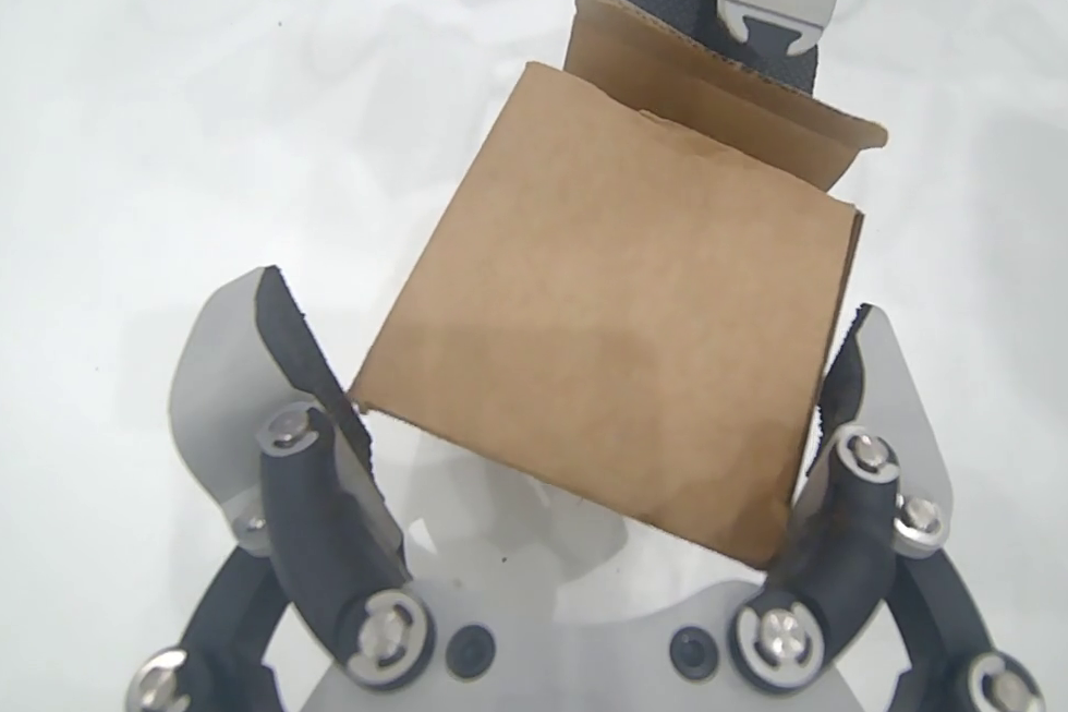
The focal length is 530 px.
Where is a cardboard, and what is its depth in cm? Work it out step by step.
Pixel: (614, 313)
Opposite edges: (558, 484), (733, 63)
Size in pixels = sqrt((733 - 558)^2 + (484 - 63)^2) = 456 px
Actual size ≈ 9.1 cm
Distance = focal length * actual size / size in pixels = 530 * 9.1 / 456 = 10.6 cm
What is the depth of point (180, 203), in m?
0.172
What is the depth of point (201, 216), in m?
0.172
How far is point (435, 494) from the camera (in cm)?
15.8
